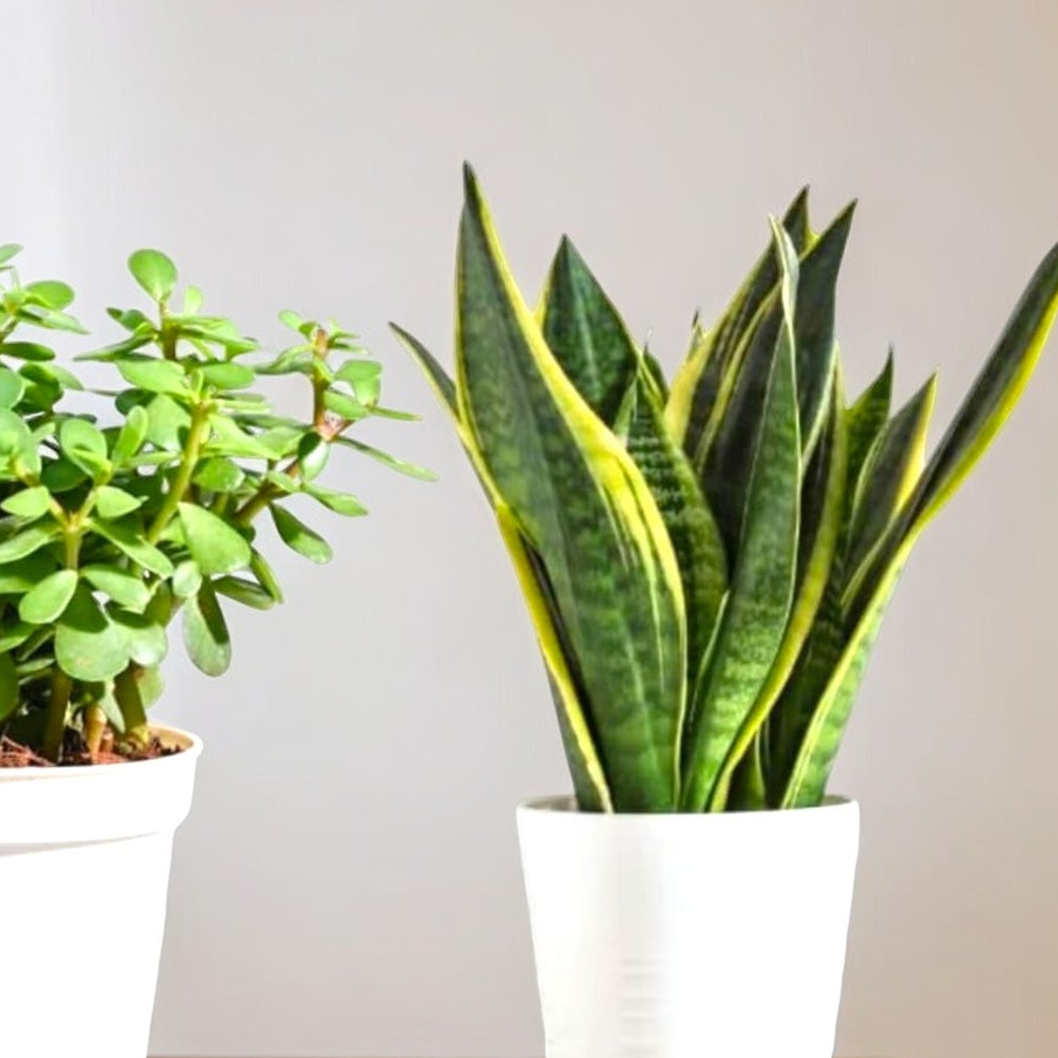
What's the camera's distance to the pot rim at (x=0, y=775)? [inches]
Relative to the camera, the pot rim at (x=0, y=775) sits at a depth of 41.0 inches.
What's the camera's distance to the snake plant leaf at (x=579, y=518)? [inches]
Relative to the camera, the snake plant leaf at (x=579, y=518) sits at a depth of 40.2 inches.
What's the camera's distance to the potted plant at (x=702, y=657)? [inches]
Relative to the camera, the potted plant at (x=702, y=657) sits at a depth of 41.1 inches.
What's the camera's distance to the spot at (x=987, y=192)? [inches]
Relative to the camera, the spot at (x=987, y=192) sits at a depth of 53.1 inches.
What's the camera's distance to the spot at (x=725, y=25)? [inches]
Relative to the camera, the spot at (x=725, y=25) sits at a depth of 53.0 inches.
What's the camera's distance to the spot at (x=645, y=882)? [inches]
Relative to the camera, the spot at (x=645, y=882) sits at a depth of 40.5 inches.
